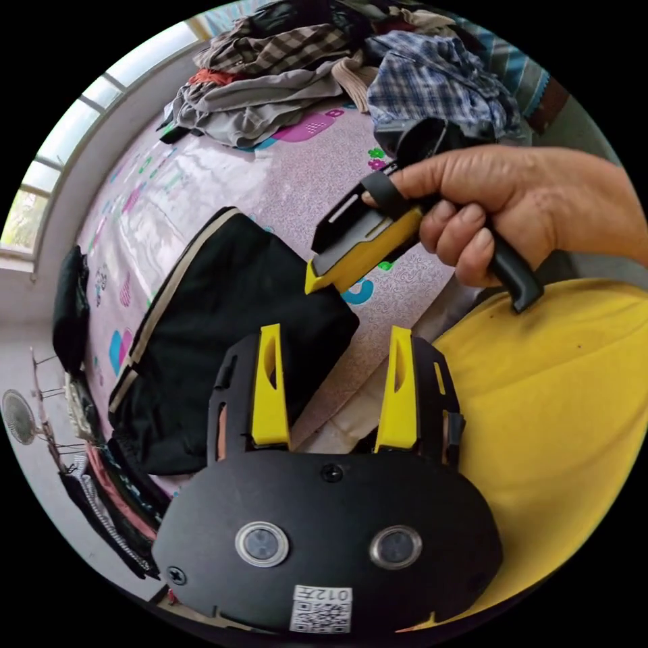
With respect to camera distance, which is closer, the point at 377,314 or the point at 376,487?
the point at 376,487

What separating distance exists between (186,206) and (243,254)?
282 mm

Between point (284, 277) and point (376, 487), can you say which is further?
point (284, 277)

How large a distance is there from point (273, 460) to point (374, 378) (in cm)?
25.0

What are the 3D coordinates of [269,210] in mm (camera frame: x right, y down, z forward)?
(-104, -219, 303)

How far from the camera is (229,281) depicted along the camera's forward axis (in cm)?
27.5

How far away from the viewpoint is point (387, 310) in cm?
27.1

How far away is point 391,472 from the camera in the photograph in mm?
46

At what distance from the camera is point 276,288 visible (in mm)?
270

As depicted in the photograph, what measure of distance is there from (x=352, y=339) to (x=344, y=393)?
0.085 m

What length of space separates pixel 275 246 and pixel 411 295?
22.1 cm

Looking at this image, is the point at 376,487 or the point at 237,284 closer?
the point at 376,487

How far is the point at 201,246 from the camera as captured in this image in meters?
0.258

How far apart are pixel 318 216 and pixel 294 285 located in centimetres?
13.4

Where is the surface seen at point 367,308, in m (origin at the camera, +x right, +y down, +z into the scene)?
(0.062, -0.031, 0.278)

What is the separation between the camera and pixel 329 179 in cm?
28.8

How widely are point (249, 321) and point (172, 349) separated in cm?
16.7

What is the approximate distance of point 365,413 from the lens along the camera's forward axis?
11.32 inches

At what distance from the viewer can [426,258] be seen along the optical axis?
0.257 m

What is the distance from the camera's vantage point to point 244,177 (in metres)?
0.309

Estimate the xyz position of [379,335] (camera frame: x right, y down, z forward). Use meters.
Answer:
(0.079, 0.009, 0.273)
